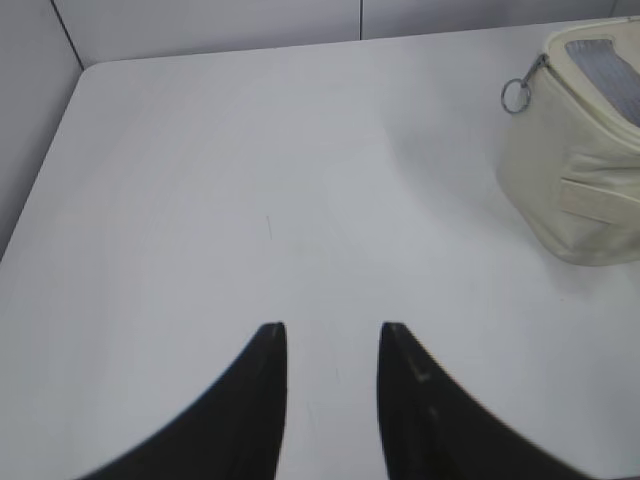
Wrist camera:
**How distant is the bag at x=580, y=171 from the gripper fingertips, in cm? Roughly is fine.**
31 centimeters

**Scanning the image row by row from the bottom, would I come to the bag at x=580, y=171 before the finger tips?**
no

